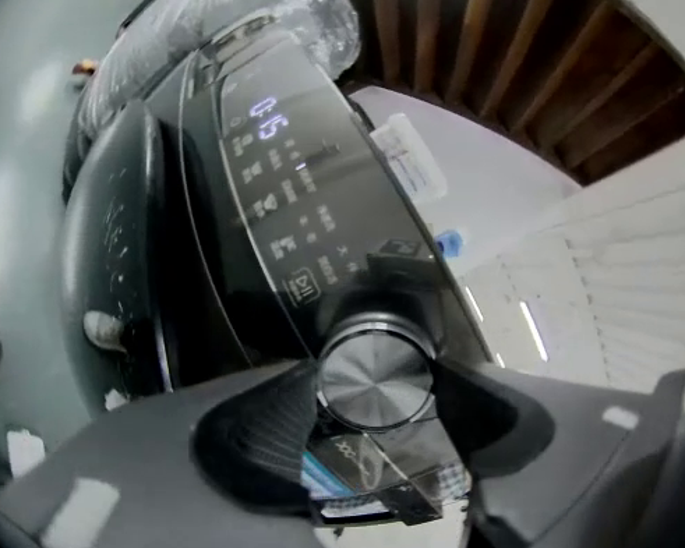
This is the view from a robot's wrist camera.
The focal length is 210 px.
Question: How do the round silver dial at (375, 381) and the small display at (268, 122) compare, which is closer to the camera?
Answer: The round silver dial.

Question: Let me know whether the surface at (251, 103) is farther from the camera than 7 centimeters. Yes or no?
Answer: Yes.

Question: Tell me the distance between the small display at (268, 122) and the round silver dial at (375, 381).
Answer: Approximately 17.7 centimeters.

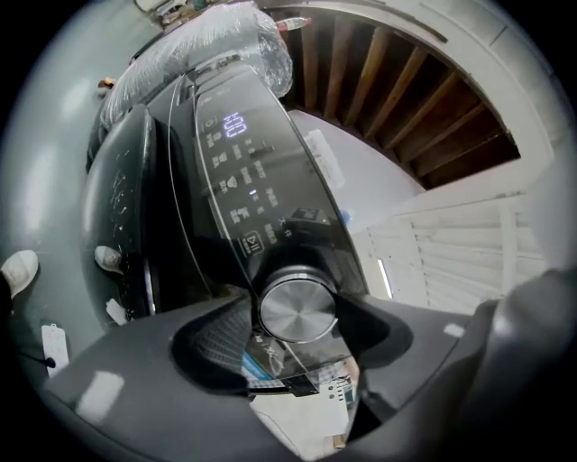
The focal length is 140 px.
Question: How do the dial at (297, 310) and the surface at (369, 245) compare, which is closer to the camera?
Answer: The dial at (297, 310).

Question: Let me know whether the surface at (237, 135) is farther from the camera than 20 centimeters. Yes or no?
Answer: No.

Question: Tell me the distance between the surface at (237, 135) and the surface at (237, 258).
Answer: Approximately 11.4 centimeters.

